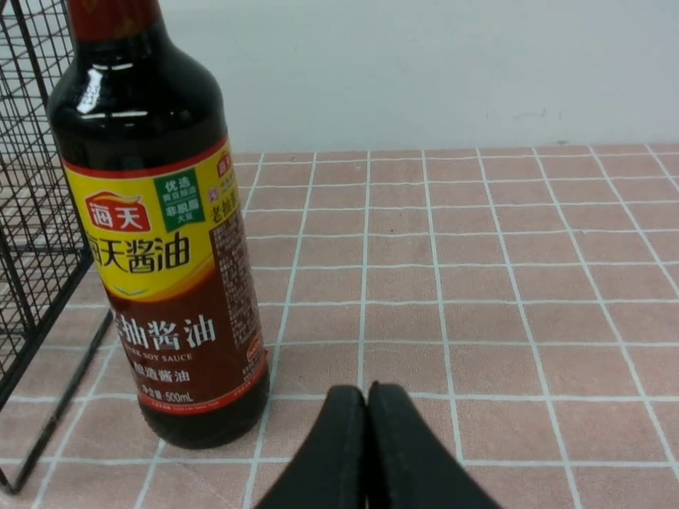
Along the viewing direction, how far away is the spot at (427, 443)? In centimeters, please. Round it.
From the viewpoint of this photo, the spot at (427, 443) is 9 cm away.
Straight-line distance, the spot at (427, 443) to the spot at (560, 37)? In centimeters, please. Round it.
The vector from the spot at (427, 443) to the spot at (560, 37) has a length of 49 cm.
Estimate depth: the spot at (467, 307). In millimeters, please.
Seen from the camera, the spot at (467, 307) lies at a depth of 380 mm.
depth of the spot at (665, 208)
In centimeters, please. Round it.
From the lens, the spot at (665, 208) is about 45 cm away.
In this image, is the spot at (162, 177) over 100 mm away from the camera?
Yes.
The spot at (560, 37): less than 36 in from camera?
Yes.
